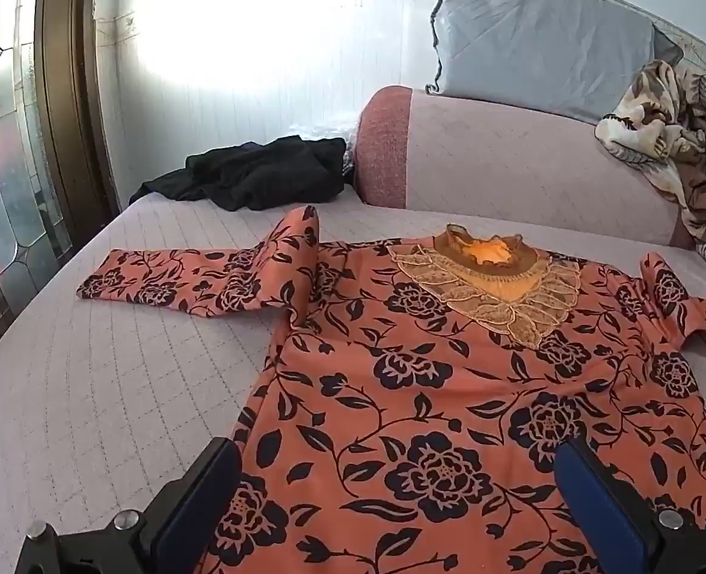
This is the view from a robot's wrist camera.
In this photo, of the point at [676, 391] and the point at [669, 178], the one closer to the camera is the point at [676, 391].
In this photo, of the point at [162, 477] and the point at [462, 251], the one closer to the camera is the point at [162, 477].
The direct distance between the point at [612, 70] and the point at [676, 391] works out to 28.5 in.
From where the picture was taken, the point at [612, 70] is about 22.6 in away.
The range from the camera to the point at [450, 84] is 27.0 in.
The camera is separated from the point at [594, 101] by 24.4 in.
